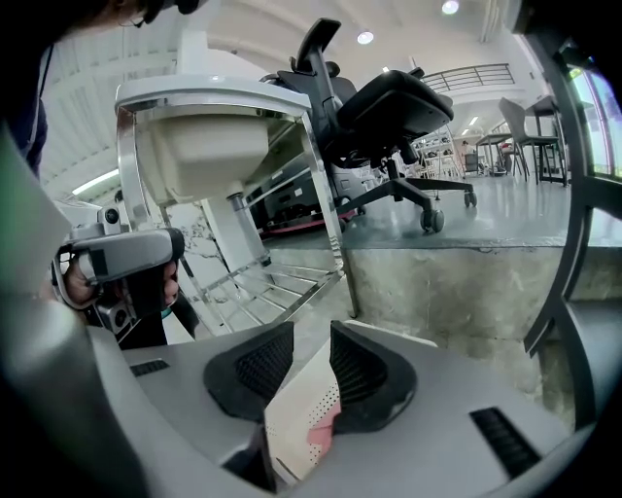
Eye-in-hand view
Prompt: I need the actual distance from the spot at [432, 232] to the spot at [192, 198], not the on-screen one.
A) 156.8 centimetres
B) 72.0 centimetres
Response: B)

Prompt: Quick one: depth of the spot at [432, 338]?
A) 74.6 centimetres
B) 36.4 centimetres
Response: B)

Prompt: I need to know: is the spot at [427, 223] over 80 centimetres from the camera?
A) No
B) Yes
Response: A)

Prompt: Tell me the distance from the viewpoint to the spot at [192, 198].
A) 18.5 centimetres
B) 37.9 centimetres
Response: B)

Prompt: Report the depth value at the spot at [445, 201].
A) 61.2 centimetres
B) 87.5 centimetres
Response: A)

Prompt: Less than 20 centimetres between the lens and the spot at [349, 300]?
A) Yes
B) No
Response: B)

